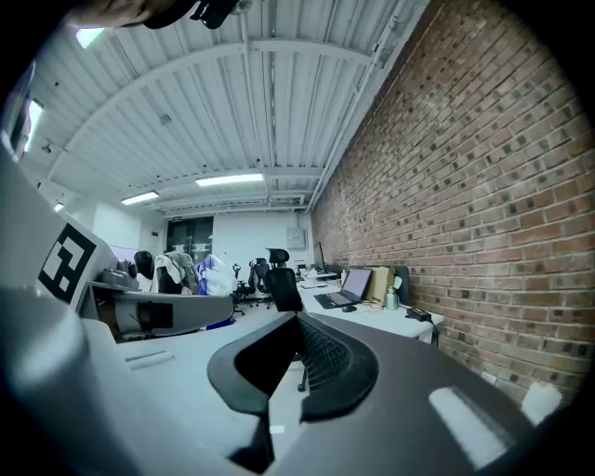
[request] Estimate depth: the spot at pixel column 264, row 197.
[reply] 2.954 m, roughly.
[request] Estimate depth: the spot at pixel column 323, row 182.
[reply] 2.513 m, roughly.
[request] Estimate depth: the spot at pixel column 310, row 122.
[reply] 1.542 m, roughly.
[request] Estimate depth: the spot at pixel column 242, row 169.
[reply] 2.310 m, roughly.
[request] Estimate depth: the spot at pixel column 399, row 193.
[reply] 0.879 m, roughly.
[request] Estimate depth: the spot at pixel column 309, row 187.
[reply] 3.158 m, roughly.
